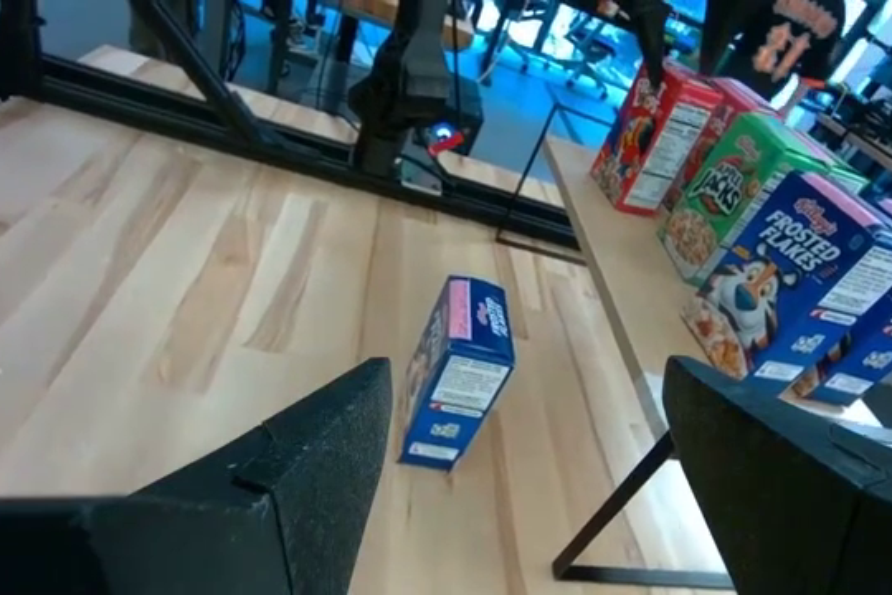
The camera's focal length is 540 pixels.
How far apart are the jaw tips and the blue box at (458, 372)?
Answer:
8.6 in, roughly.
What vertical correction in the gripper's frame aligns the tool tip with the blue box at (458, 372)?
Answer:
Go 4.0 in down.
